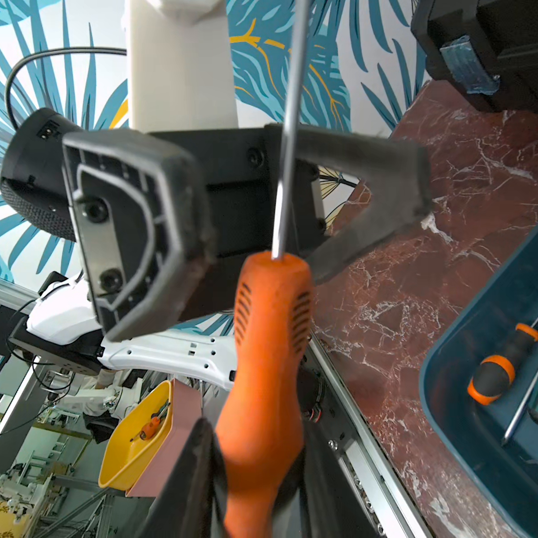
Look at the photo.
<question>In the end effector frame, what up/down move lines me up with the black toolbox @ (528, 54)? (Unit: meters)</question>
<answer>0.127 m up</answer>
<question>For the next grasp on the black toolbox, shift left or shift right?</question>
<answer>right</answer>
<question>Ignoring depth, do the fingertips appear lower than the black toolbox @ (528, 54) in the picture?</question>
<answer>yes</answer>
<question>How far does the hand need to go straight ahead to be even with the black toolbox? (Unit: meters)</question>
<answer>approximately 0.281 m</answer>
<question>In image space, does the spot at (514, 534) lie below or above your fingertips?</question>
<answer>below</answer>
